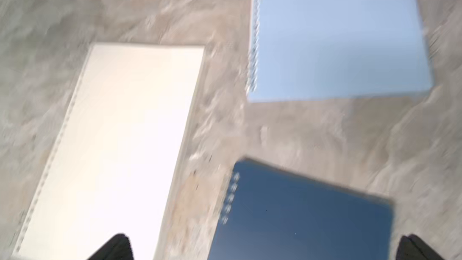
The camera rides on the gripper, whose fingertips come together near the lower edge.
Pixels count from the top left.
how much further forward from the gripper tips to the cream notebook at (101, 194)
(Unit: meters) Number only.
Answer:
0.178
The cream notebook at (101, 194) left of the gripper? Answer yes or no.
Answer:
yes
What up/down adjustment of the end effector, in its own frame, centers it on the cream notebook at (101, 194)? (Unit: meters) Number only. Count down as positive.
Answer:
0.158
